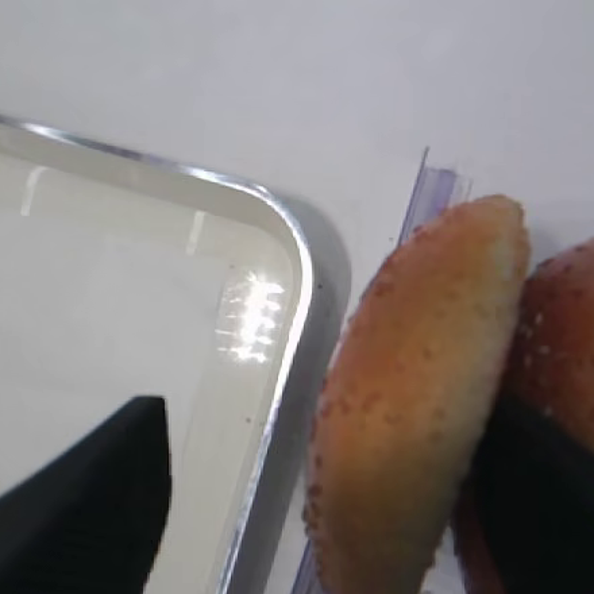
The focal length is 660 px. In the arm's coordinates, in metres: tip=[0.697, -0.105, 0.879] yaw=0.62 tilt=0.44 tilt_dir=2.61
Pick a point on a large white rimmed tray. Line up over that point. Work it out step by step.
Large white rimmed tray: pixel (74, 276)
Spot straight below the gripper: (324, 437)
Gap right in the picture ≈ -0.103 m
Gap up in the picture ≈ 0.035 m
Picture right, in the arm's axes = (cos(yaw), sin(yaw)) = (cos(0.62), sin(0.62)) = (0.814, 0.581)
Picture up, in the arm's axes = (-sin(yaw), cos(yaw)) = (-0.581, 0.814)
Move = gap right * picture right + gap up * picture up = -0.103 * (0.814, 0.581) + 0.035 * (-0.581, 0.814) = (-0.104, -0.031) m
Goal = tip + move = (0.697, -0.105) + (-0.104, -0.031) = (0.593, -0.136) m
Distance to move = sqrt((-0.104)^2 + (-0.031)^2) = 0.109 m
Lined up before the move (within 0.02 m)? 0.109 >= 0.02, so no
